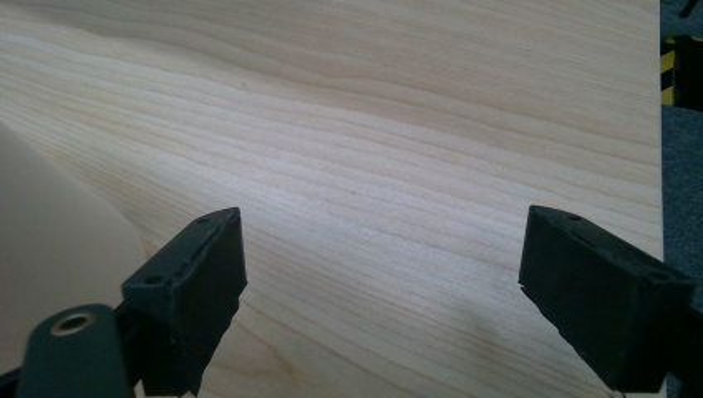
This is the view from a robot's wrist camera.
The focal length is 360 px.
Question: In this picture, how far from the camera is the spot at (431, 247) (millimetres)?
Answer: Its depth is about 128 millimeters.

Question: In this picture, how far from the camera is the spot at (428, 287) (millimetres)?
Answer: Its depth is about 121 millimeters.

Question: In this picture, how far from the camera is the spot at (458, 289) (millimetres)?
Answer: Its depth is about 120 millimeters.

